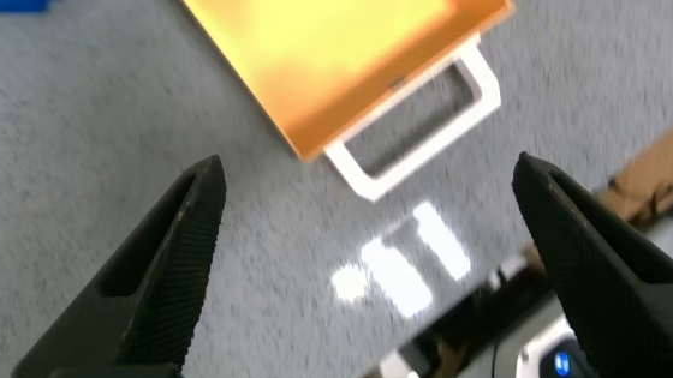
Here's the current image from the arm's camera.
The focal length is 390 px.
- Determine whether the drawer at <335, 31> is positioned at a distance of less than 200 mm from the camera. True or false?
- False.
- Determine whether the spot at <147, 253> is positioned at a distance of less than 100 mm from the camera. True or false?
- True.
- Determine whether the spot at <339, 94> is positioned at a distance of less than 700 mm from the camera. True or false?
- True.
- Determine whether the spot at <133, 143> is positioned at a distance of less than 600 mm from the camera. True or false?
- True.
